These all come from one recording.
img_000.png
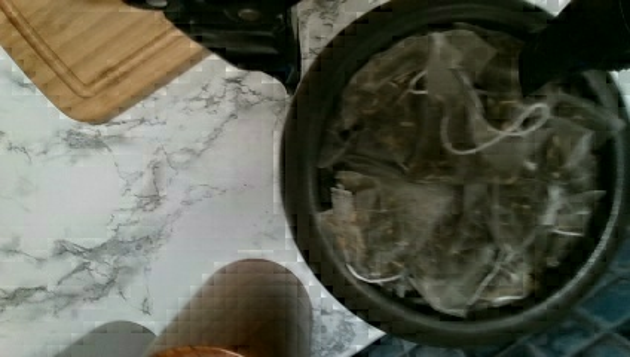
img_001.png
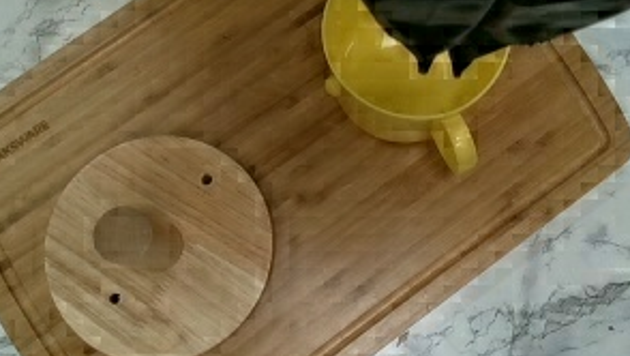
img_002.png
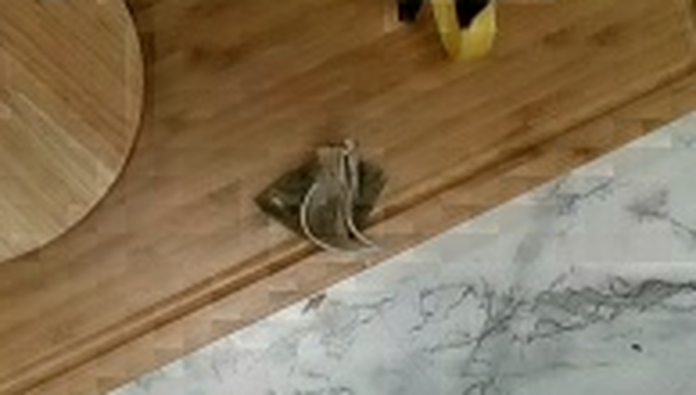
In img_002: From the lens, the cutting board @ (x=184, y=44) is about 44.9 centimeters away.
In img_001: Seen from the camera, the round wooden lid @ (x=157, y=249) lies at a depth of 36.3 centimeters.
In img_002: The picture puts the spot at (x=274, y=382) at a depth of 46.3 centimeters.
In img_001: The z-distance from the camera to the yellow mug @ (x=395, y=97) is 44.9 centimeters.
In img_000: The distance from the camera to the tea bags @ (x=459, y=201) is 19.8 centimeters.
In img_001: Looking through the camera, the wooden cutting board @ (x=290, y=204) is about 44.1 centimeters away.
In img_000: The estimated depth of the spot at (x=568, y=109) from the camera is 19.0 centimeters.
